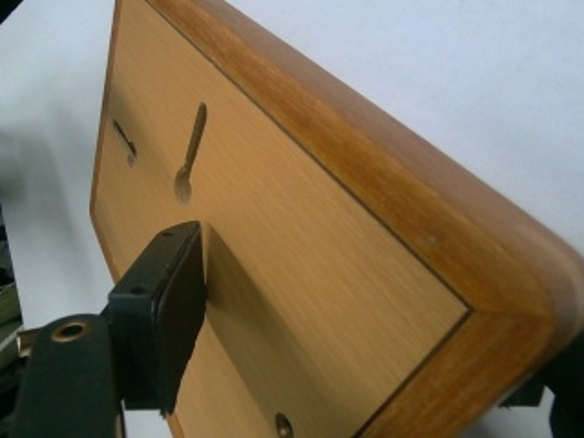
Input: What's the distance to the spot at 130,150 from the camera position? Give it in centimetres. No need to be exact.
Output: 17 cm
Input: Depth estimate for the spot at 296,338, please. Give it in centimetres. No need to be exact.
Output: 9 cm
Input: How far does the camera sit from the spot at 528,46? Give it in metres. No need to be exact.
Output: 0.15 m
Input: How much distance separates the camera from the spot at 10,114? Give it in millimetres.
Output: 311 mm
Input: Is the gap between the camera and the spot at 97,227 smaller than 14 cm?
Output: no
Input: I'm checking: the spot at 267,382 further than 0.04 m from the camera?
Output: yes
